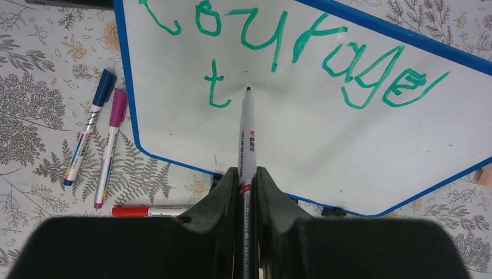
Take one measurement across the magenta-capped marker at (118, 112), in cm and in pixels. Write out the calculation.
True size ≈ 4.0 cm
Endpoints: (116, 127), (121, 92)
Apparent size = √((121 − 116)² + (127 − 92)²) = 35 px
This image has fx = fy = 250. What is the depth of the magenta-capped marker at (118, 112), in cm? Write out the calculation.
Depth = focal length × true size ÷ apparent size = 250 × 4.0 ÷ 35 = 28.6 cm
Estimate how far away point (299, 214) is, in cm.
8.1
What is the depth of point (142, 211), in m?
0.30
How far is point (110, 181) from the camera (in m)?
0.30
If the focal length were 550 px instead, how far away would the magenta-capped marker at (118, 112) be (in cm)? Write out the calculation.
Depth = focal length × true size ÷ apparent size = 550 × 4.0 ÷ 35 = 62.9 cm
